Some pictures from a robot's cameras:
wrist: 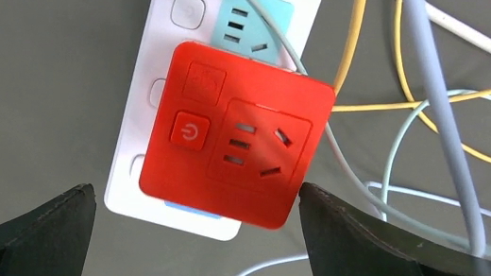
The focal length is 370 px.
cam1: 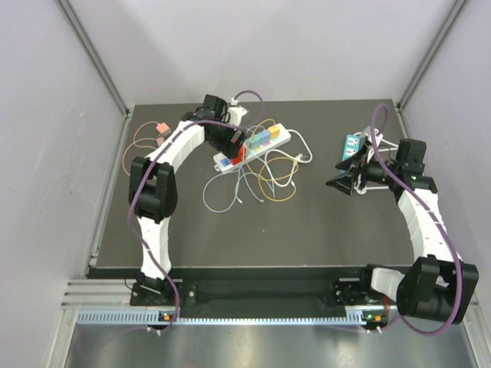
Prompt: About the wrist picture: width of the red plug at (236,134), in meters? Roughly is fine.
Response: 0.06

